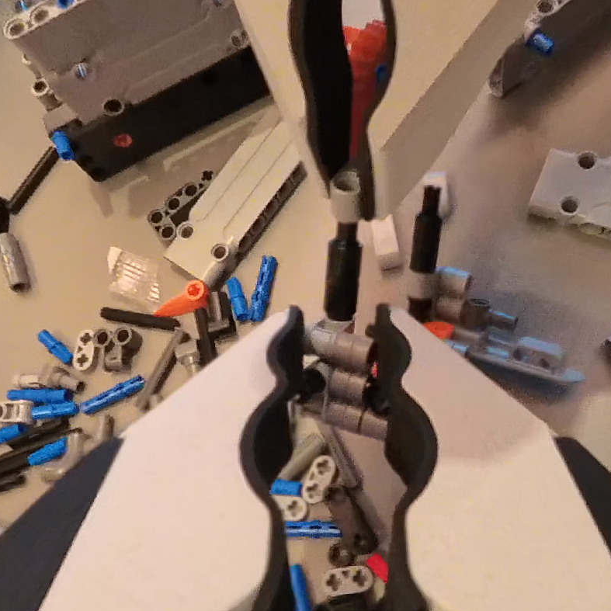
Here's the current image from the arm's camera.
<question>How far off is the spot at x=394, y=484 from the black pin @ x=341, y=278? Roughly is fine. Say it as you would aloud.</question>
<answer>eight centimetres</answer>
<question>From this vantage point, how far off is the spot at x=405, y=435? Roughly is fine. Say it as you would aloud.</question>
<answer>ten centimetres</answer>
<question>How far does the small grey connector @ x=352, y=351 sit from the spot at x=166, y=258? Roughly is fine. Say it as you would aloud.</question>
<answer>eleven centimetres</answer>
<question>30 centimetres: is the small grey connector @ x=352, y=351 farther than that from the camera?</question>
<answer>no</answer>
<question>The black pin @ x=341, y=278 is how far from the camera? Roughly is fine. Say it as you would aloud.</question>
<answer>fourteen centimetres</answer>
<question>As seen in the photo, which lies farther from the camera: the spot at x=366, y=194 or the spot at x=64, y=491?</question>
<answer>the spot at x=366, y=194</answer>
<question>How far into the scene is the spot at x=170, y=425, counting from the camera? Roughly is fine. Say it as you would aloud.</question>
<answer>ten centimetres</answer>
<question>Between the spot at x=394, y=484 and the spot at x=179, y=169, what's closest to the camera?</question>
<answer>the spot at x=394, y=484</answer>
